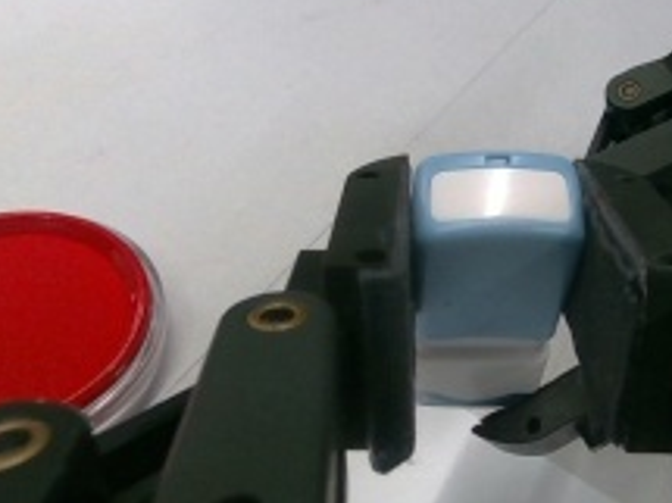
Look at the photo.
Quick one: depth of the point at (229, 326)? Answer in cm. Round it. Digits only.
8
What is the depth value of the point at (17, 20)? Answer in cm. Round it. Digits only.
31
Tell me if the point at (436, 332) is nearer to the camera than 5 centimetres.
Nope
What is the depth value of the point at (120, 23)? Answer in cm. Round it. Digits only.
32
